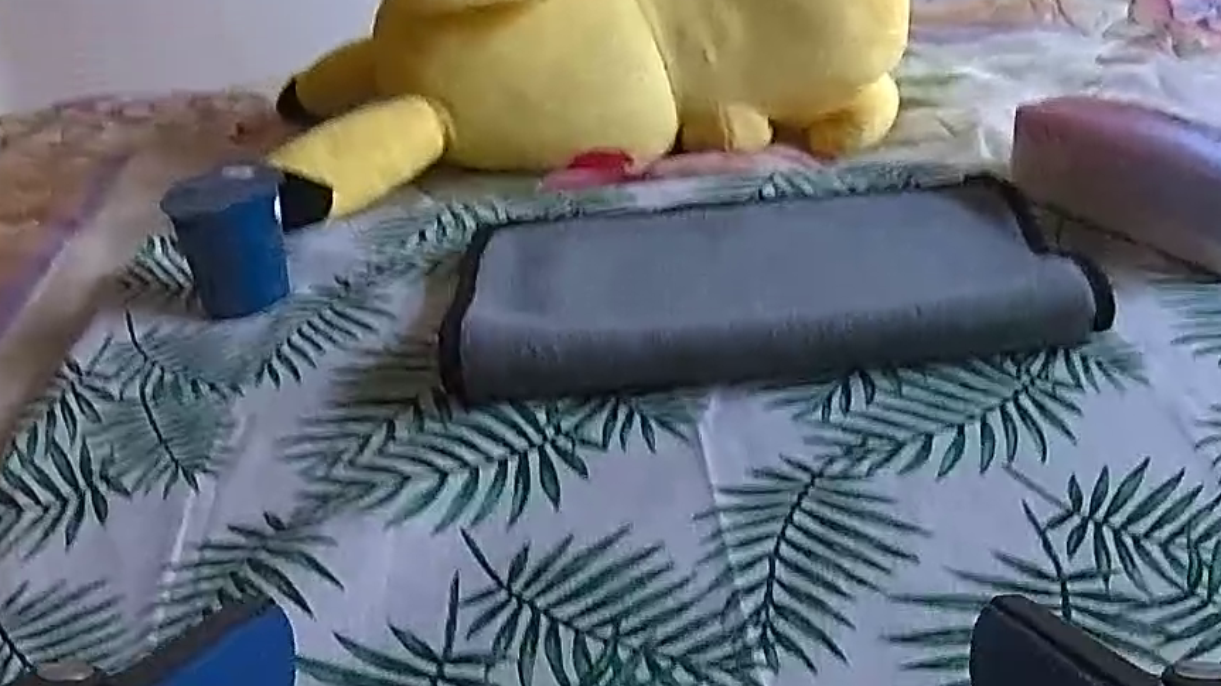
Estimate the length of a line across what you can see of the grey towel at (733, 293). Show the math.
True size: about 28.5 cm
Edge pixels: (445, 322), (1081, 260)
Size in the image = sqrt((1081 - 445)^2 + (322 - 260)^2) = 639 px
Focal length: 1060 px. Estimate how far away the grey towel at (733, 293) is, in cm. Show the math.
Distance from the camera = focal length * true size / size in the image = 1060 * 28.5 / 639 = 47.3 cm
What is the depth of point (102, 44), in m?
1.665
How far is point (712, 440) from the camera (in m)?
0.404
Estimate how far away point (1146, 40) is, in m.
0.917
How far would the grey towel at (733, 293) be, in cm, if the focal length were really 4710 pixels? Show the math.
Distance from the camera = focal length * true size / size in the image = 4710 * 28.5 / 639 = 210.1 cm
